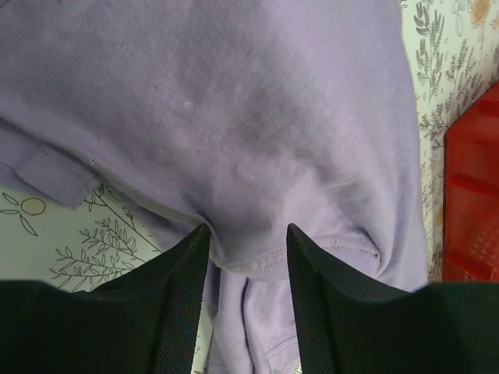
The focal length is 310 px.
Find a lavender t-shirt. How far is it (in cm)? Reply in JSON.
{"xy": [234, 117], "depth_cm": 11.6}
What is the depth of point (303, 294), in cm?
9.7
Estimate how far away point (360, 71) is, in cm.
13.4
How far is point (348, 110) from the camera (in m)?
0.125
